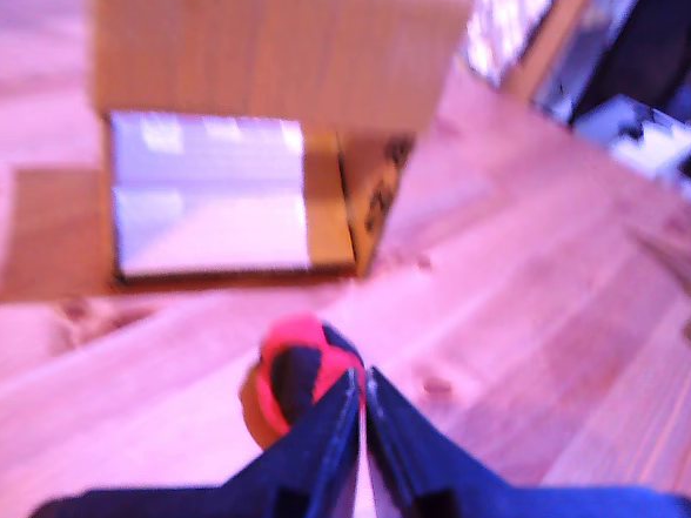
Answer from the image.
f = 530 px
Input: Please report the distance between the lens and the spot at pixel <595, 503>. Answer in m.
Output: approx. 0.05 m
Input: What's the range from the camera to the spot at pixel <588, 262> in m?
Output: approx. 0.41 m
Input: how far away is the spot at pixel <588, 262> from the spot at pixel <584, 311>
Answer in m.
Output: approx. 0.06 m
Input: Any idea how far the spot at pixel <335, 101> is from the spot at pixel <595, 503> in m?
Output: approx. 0.22 m
